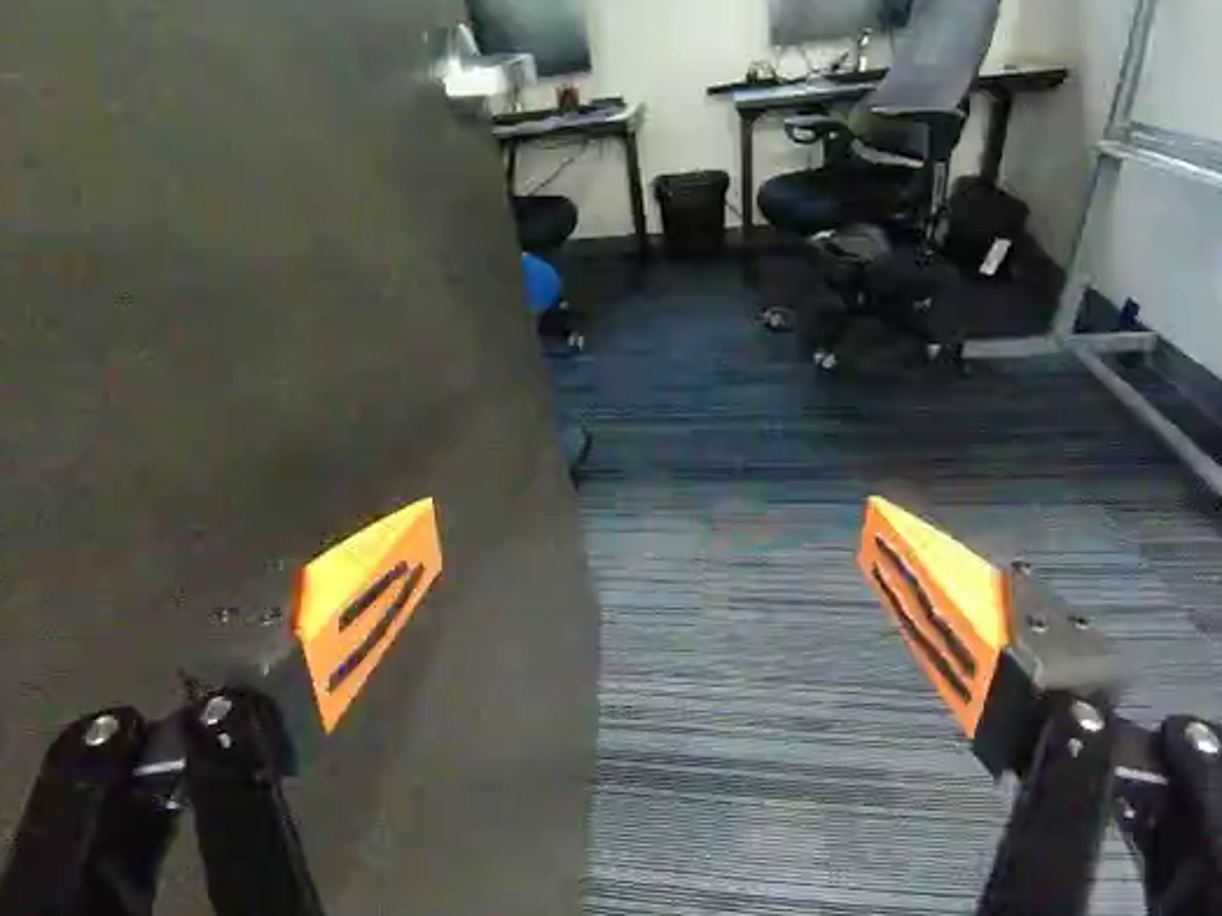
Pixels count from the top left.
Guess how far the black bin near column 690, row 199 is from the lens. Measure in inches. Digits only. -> 107.8
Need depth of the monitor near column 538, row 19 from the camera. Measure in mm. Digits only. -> 2437
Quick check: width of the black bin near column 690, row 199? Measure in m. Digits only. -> 0.307
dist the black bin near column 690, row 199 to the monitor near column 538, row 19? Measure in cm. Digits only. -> 103.0
